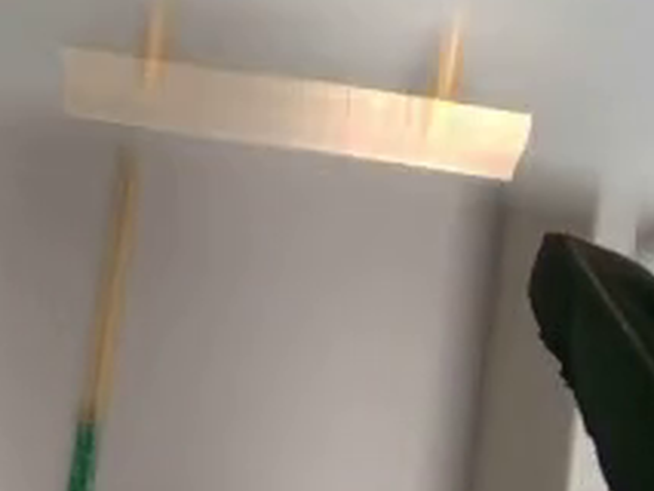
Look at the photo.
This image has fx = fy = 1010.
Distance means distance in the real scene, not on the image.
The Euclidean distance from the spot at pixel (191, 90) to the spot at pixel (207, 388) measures 11.0 inches.
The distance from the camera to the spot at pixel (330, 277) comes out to 24.1 inches.
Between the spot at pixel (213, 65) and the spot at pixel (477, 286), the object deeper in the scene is the spot at pixel (477, 286).
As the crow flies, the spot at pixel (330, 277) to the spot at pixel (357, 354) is 1.9 inches.
